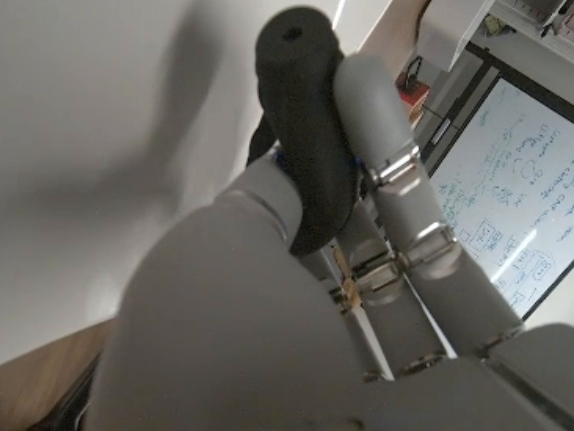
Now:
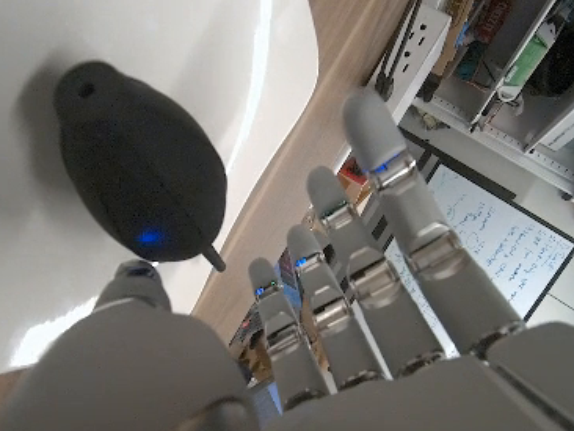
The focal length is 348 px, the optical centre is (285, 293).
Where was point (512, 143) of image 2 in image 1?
out of view
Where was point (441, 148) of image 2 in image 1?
[503, 58]
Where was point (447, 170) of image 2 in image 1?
[508, 85]
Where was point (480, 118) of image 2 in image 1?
[556, 18]
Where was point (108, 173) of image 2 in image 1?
moved
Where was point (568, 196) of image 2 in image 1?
out of view
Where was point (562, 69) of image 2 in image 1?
out of view
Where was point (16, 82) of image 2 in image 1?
out of view
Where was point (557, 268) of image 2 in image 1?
out of view
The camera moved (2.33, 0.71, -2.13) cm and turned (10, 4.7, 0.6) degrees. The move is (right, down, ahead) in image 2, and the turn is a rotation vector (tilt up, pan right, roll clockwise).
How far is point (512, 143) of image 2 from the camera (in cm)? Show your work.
Match in image 1: out of view, so can't triangulate
Depth by eye ≈ 180.9 cm
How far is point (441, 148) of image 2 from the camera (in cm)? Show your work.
Match in image 1: (503, 58)
Lens distortion: small, but non-square pixels can throw off triangulation
Depth by eye ≈ 192.7 cm
